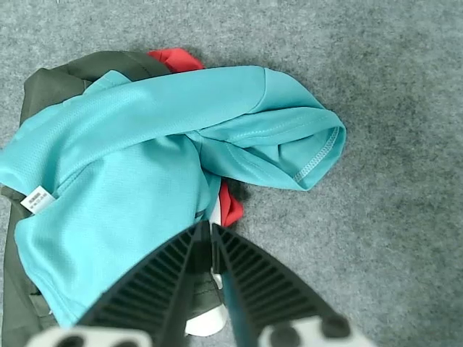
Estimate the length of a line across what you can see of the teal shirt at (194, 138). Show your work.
Real span ≈ 20.2 cm
Edges: (17, 239), (296, 81)
Span in the image = √((296 − 17)² + (239 − 81)²) = 321 px
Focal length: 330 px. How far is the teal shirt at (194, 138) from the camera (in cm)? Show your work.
Distance from the camera = focal length × real span ÷ span in the image = 330 × 20.2 ÷ 321 = 20.8 cm
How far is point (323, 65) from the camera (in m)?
0.256
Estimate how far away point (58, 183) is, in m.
0.193
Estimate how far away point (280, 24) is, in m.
0.257
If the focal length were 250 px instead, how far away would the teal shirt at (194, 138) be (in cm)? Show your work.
Distance from the camera = focal length × real span ÷ span in the image = 250 × 20.2 ÷ 321 = 15.7 cm
